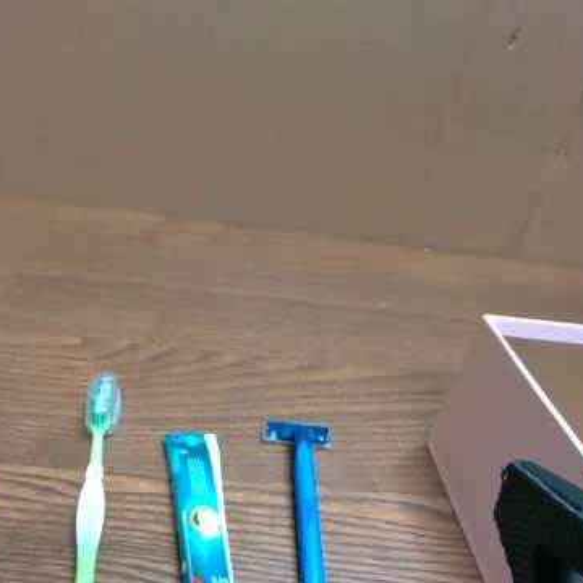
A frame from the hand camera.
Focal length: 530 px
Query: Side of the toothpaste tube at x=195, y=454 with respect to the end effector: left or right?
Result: Left
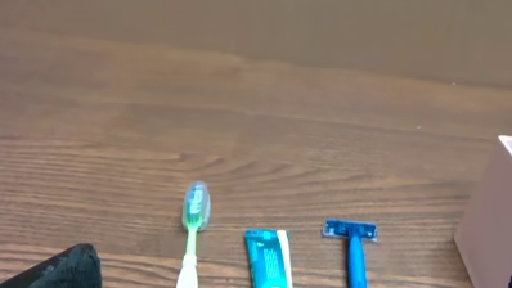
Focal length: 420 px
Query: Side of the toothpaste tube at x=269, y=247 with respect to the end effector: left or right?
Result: Left
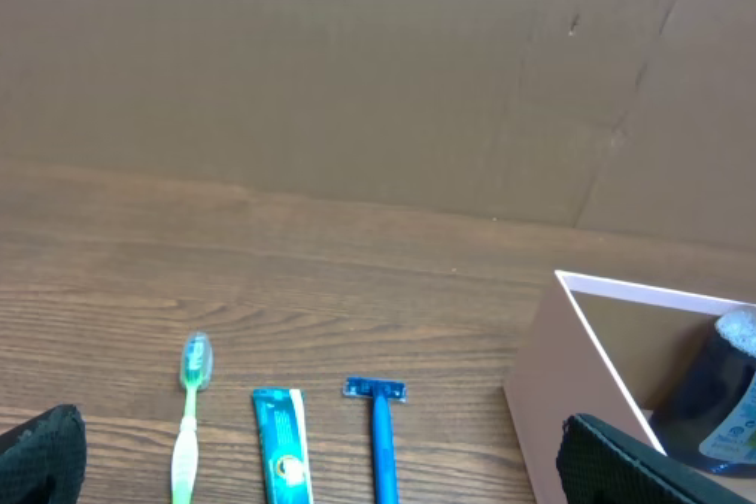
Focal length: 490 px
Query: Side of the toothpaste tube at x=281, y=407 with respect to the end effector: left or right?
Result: Left
